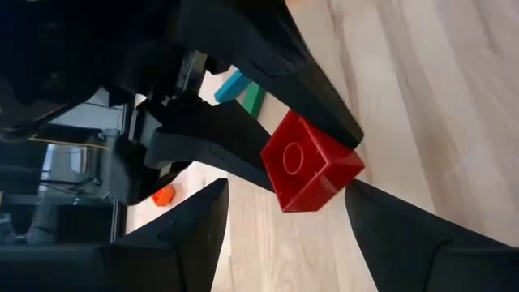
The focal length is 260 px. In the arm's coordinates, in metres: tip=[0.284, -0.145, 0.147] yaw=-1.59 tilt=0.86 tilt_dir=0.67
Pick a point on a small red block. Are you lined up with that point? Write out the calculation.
Small red block: at (312, 165)
Spot straight below the gripper: (285, 194)
Gap right in the image ≈ 0.018 m
Gap up in the image ≈ 0.007 m
Image right, in the arm's axes = (cos(yaw), sin(yaw)) = (cos(-1.59), sin(-1.59)) = (-0.019, -1.000)
Image up, in the arm's axes = (-sin(yaw), cos(yaw)) = (1.000, -0.019)
Move = gap right * image right + gap up * image up = 0.018 * (-0.019, -1.000) + 0.007 * (1.000, -0.019) = (0.007, -0.018) m
Goal = tip + move = (0.284, -0.145) + (0.007, -0.018) = (0.291, -0.163) m
Length of the move = sqrt(0.007^2 + (-0.018)^2) = 0.019 m
Lined up (within 0.02 m)? 0.019 < 0.02, so yes
